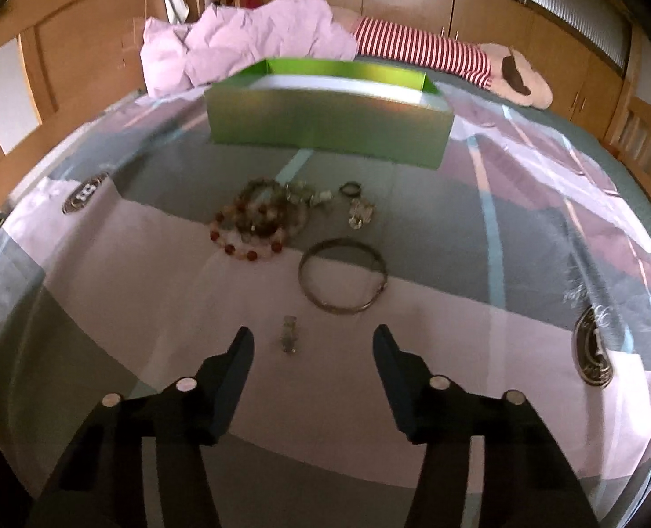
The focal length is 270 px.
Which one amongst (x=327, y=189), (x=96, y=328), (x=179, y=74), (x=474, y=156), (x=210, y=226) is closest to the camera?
(x=96, y=328)

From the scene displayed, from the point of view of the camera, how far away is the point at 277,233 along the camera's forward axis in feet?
0.652

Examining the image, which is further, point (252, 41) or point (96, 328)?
point (252, 41)

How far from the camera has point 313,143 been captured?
0.908 ft

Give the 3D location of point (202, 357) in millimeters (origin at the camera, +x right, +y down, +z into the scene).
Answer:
(-72, 55, 142)

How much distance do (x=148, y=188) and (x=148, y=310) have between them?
0.156 meters

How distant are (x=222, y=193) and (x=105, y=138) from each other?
36.5 centimetres

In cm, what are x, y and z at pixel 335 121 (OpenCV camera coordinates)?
(1.1, -14.6, 25.1)

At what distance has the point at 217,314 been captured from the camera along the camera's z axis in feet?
0.525

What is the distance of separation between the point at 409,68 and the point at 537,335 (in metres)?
0.858

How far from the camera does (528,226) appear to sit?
22.9 centimetres

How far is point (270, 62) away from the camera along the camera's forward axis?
0.356 meters

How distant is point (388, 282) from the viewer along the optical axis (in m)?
0.182

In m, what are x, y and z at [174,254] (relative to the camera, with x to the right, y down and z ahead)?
(-0.117, -0.007, 0.186)

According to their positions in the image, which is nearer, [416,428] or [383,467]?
[416,428]

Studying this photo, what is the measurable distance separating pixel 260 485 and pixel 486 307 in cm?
18.5

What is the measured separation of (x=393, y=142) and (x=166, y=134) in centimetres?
30.7

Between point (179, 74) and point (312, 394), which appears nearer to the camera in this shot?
point (312, 394)

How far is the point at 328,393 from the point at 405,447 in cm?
5.4

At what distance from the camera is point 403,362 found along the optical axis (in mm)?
89

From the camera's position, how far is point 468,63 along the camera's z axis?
2.138ft

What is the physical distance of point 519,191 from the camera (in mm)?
262

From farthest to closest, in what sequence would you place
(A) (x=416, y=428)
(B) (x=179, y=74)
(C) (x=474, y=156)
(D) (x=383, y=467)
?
(B) (x=179, y=74) > (C) (x=474, y=156) > (D) (x=383, y=467) > (A) (x=416, y=428)
